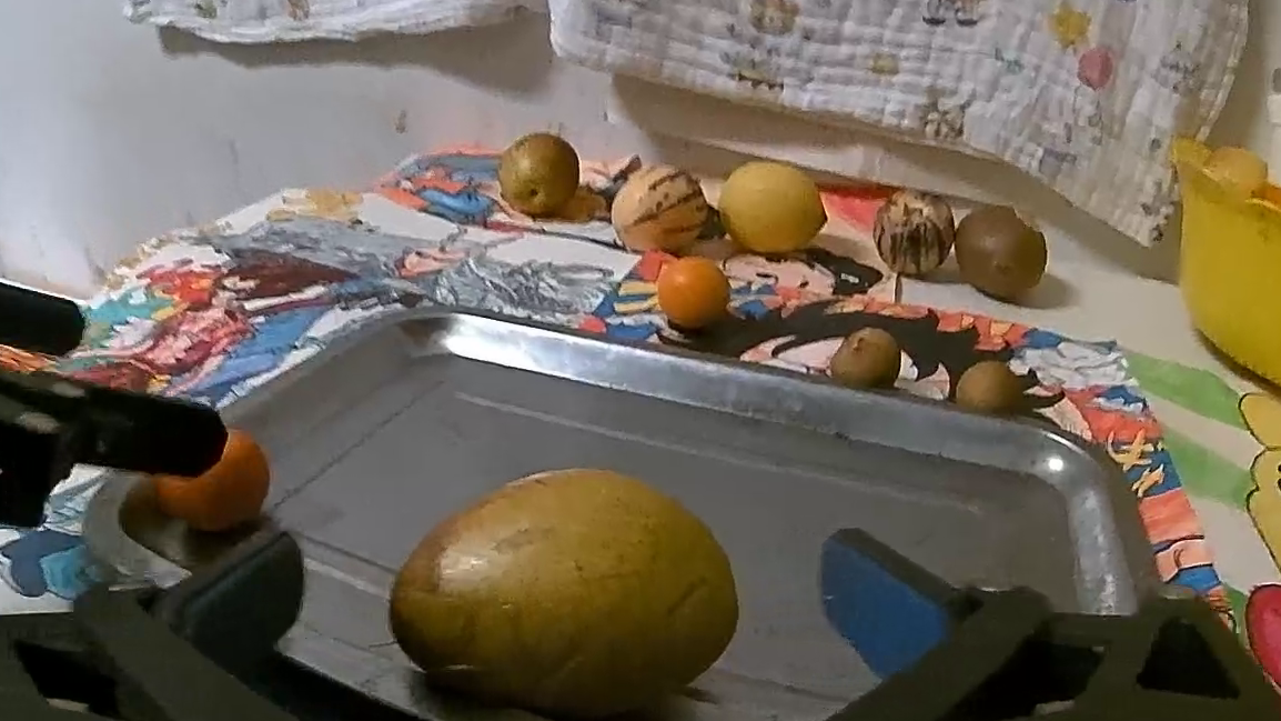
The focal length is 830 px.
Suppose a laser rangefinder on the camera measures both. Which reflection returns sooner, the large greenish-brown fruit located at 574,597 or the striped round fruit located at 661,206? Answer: the large greenish-brown fruit
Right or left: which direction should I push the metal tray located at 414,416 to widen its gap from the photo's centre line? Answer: left
